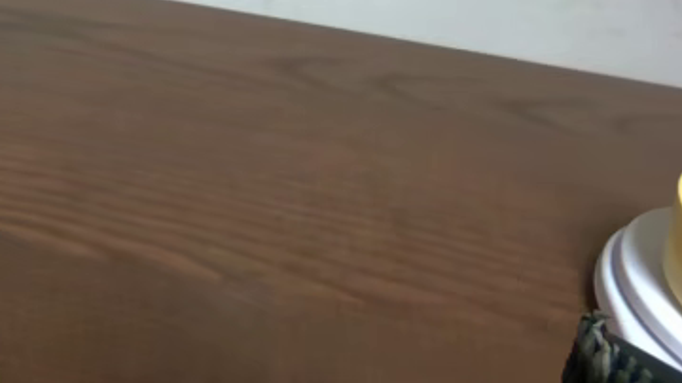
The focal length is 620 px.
From this vantage point, how far off is pixel (495, 55)?
Answer:
23.9 inches
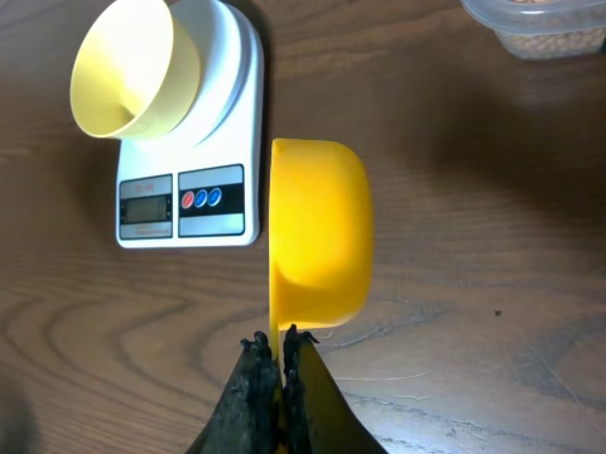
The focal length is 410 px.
From this vantage point, how far off is pixel (296, 157)?
Answer:
4.1 inches
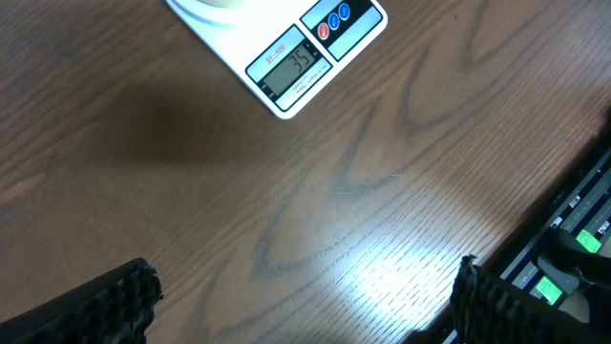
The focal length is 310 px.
From this vantage point, how far off is pixel (146, 257)?
Answer:
11.7 inches
